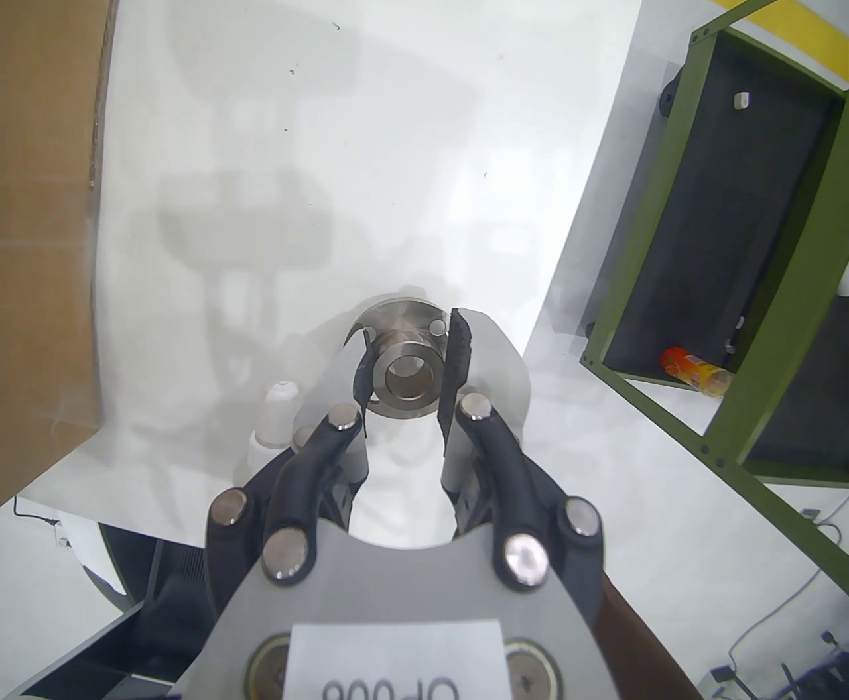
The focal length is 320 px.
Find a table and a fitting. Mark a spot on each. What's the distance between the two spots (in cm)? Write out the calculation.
Table: at (331, 166), depth ≈ 13.0 cm
Fitting: at (405, 380), depth ≈ 12.7 cm
Gap across the image ≈ 9.3 cm
Depth gap = 13.0 - 12.7 = 0.3 cm
Total distance = √(gap across the image² + depth gap²) = √(9.3² + 0.3²) = 9.3 cm
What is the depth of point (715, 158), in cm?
56.6
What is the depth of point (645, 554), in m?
1.065
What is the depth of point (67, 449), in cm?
15.2
